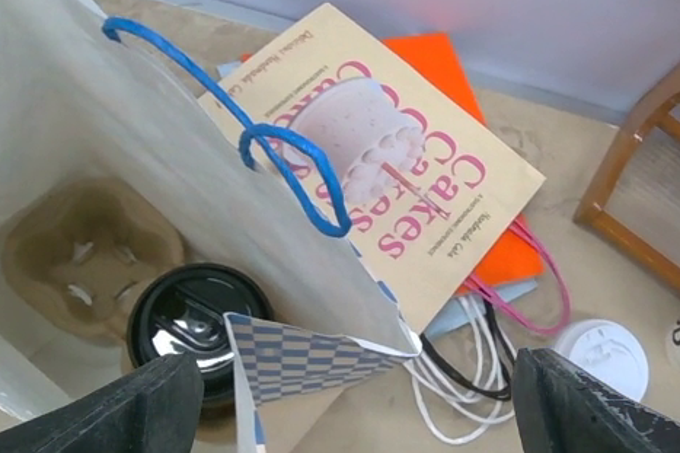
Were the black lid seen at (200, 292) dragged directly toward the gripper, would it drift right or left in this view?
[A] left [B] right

[B] right

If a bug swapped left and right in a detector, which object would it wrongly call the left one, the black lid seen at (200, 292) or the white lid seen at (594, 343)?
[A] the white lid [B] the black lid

[A] the white lid

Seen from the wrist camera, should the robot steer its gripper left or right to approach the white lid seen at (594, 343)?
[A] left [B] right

[B] right

